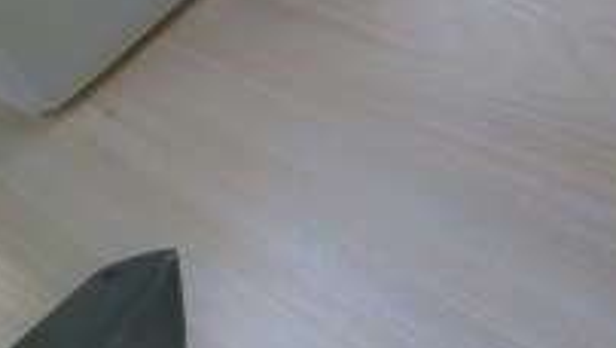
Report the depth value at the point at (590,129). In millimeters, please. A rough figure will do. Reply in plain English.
The camera is separated from the point at (590,129) by 194 millimetres.
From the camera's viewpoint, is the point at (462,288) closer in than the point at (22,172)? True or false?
True.
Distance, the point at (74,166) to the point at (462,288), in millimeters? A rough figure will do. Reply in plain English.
The segment joining the point at (74,166) and the point at (462,288) has a length of 140 millimetres.
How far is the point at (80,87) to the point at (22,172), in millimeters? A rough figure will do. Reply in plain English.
Going straight from the point at (80,87) to the point at (22,172) covers 36 millimetres.
